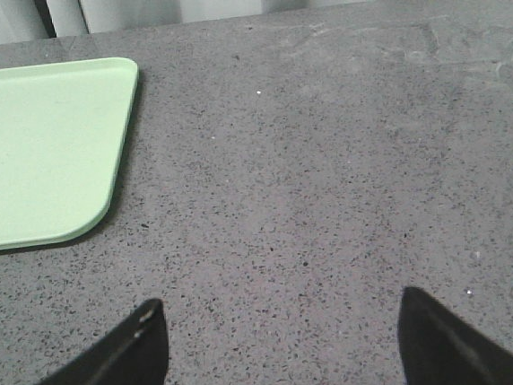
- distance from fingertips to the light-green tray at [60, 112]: 41.1 cm
